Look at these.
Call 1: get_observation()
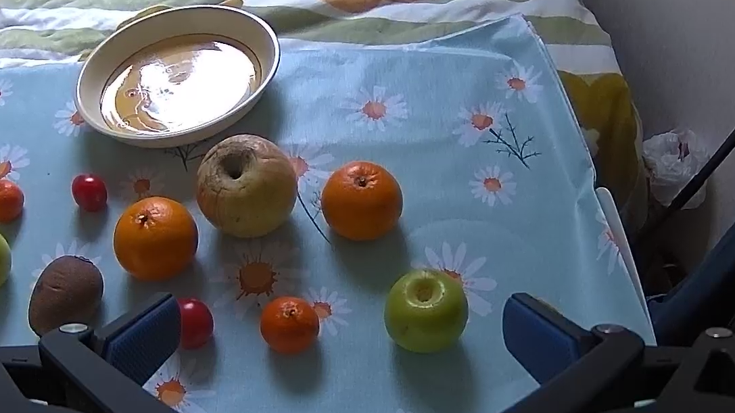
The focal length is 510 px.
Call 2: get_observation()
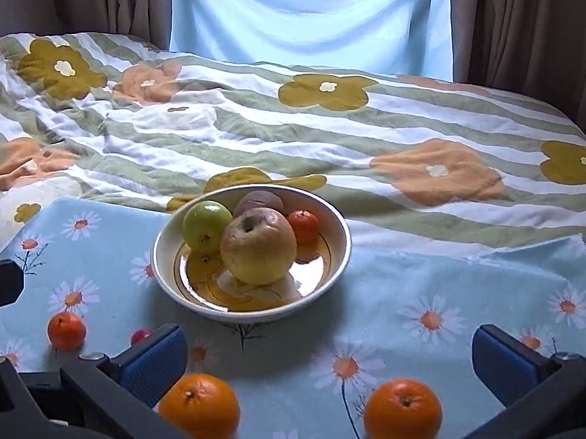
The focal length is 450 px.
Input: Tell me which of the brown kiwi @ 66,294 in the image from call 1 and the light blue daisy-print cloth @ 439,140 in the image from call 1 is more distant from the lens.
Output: The light blue daisy-print cloth.
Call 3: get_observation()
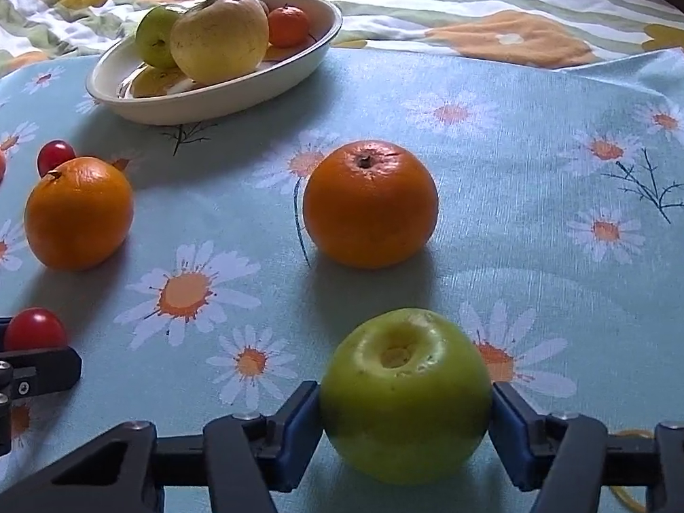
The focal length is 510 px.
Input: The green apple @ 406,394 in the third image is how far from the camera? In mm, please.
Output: 116 mm.
